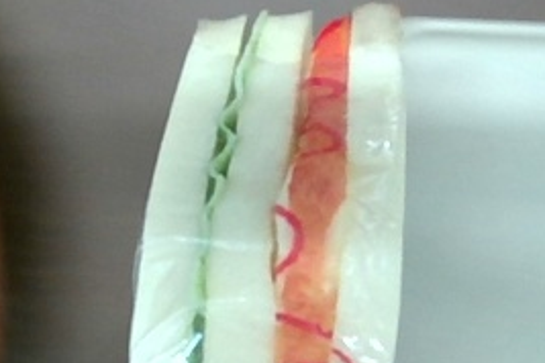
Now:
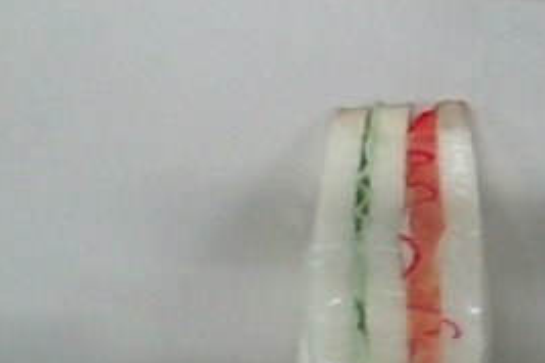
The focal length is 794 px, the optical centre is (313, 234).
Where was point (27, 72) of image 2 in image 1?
[450, 170]
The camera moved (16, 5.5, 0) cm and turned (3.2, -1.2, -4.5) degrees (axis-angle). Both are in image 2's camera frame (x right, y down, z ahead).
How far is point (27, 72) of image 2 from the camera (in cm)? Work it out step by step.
Match in image 1: (450, 170)
Lens distortion: small
Corrected for the turn = (450, 170) rotated by (-3.2, 1.2, 4.5) degrees = (470, 226)
Shift in x = 470 - 27 = 443 px
Pixels from centre = 470 - 313 = 157 px
Depth = (focal length * move right - pixels from centre * move ahead) / shift = (794 * 16 - 157 * 0) / 443 = (12704 - 0) / 443 = 12704 / 443 = 28.7 cm
